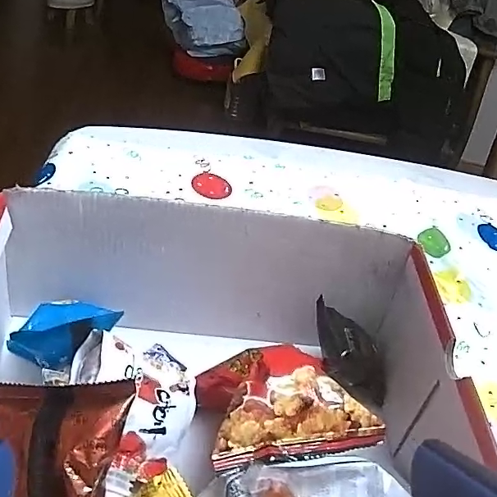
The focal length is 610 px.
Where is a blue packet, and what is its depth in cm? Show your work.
Location: (62, 335)
Edge pixels: (41, 303), (80, 346)
Span in the image = √((80 − 41)² + (346 − 303)²) = 58 px
Physical span ≈ 3.6 cm
Distance from the camera = focal length × physical span / span in the image = 610 × 3.6 / 58 = 37.9 cm
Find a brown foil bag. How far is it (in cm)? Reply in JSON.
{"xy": [66, 441], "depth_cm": 27.6}
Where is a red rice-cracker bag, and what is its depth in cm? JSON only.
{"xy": [296, 412], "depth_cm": 33.4}
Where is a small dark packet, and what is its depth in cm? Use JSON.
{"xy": [349, 351], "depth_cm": 39.0}
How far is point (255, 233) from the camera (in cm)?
39.3
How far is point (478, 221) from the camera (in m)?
0.648
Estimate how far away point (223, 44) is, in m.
2.458
